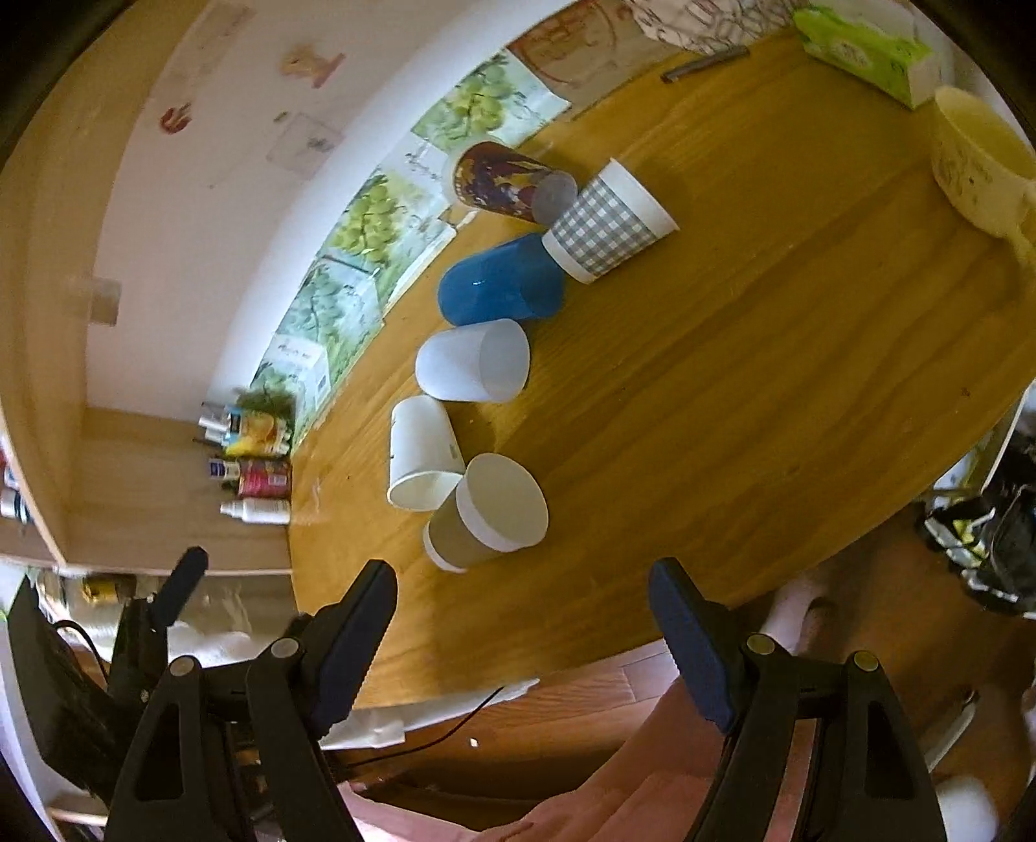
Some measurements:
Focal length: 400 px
From the camera's view, compared with the checked paper cup at (606, 221), is the white printed paper cup at (421, 454) right or left?

left

Using the wrist camera's axes, express the position of the brown-sleeved paper cup at (489, 512) relative to the blue cup at (499, 282) as left/right, up/down and forward/back distances. Answer in meters.

0.004 to the left, 0.168 down, 0.019 back

Which 3D move takes the plain white cup at (473, 363) to the blue cup at (499, 282), stated as camera left/right, up/down and forward/back distances? Answer in meters.

0.019 to the right, 0.062 up, 0.008 back

Is the width of the plain white cup at (473, 363) larger than 0.03 m? Write 1 for yes and 0 for no.

1

Toward the plain white cup at (473, 363), does the dark patterned cup at (502, 175) need to move up or down in the image?

down

What displacement of the dark patterned cup at (502, 175), in camera-frame left/right, up/down and forward/back, would make it coincide with the white printed paper cup at (421, 454)? Answer in meters.

0.063 to the left, 0.244 down, 0.027 forward

